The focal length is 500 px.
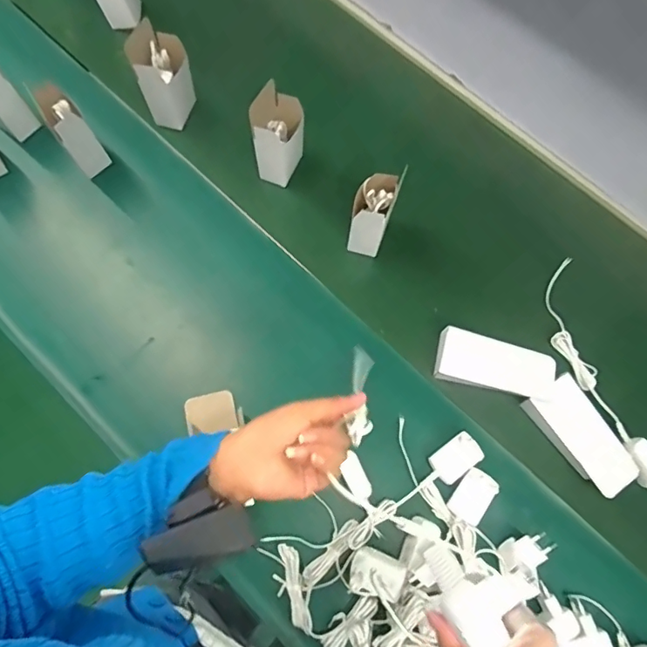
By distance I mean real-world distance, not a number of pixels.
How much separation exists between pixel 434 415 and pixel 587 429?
0.19m

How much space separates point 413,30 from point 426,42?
3.9 centimetres

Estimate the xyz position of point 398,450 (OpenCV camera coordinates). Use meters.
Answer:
(0.094, 0.158, 0.626)

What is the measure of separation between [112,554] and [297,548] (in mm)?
289

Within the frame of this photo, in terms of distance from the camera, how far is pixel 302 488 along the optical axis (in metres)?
0.39

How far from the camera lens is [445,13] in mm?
1077

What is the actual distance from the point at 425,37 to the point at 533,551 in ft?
3.42

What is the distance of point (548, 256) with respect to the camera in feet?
2.58

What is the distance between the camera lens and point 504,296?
814mm

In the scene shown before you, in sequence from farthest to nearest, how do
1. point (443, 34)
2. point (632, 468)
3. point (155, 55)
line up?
1. point (443, 34)
2. point (155, 55)
3. point (632, 468)

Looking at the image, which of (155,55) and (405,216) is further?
(405,216)

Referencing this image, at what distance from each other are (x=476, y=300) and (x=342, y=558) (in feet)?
1.50

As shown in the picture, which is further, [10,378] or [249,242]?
[10,378]

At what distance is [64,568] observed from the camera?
34.1 centimetres

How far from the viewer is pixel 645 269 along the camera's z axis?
75.1 centimetres

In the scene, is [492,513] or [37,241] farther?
[37,241]

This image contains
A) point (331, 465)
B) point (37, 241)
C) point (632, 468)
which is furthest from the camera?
point (37, 241)

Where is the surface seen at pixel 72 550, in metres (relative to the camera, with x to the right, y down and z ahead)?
(-0.172, 0.155, 0.344)

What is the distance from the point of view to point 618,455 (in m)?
0.62

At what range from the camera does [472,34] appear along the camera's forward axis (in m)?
1.10

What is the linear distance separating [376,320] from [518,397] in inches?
10.65

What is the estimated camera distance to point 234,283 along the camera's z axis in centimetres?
75.8

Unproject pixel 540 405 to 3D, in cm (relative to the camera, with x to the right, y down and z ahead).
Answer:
(27.4, 10.4, 63.5)
